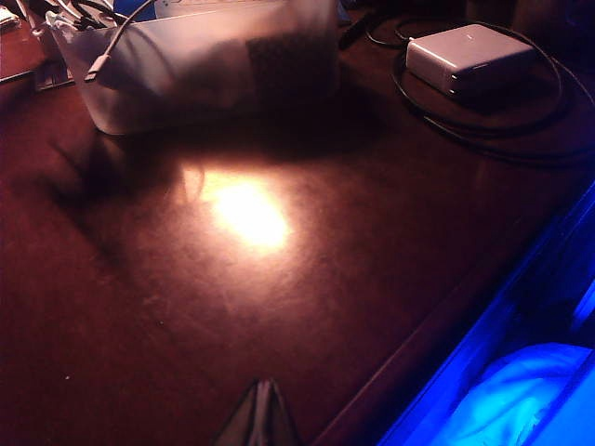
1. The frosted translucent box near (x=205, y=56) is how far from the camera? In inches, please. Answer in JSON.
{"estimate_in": 12.9}
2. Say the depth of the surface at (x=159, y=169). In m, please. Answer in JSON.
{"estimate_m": 0.316}
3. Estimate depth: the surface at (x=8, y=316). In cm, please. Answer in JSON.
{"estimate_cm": 22.3}
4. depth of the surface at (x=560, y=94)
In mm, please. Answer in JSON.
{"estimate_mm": 337}
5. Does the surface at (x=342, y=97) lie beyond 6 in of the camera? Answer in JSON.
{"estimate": true}
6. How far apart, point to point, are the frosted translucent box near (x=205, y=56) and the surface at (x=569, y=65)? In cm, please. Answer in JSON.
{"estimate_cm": 31.3}
